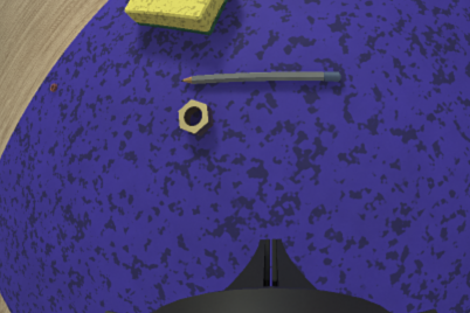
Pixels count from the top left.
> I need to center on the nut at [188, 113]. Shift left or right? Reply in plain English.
To bring the tool in line with the nut at [188, 113], nudge it left.
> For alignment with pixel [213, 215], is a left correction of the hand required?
yes
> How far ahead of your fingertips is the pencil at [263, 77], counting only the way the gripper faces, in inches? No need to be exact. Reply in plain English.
The approach-axis offset between the TCP and the pencil at [263, 77] is 5 inches.
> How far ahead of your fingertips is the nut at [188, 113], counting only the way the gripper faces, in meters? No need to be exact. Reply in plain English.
In the gripper's forward direction, the gap from the tips to the nut at [188, 113] measures 0.13 meters.
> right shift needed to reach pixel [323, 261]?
yes
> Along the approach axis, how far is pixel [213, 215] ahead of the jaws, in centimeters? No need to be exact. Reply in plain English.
To be level with pixel [213, 215], the gripper must still advance 10 centimeters.
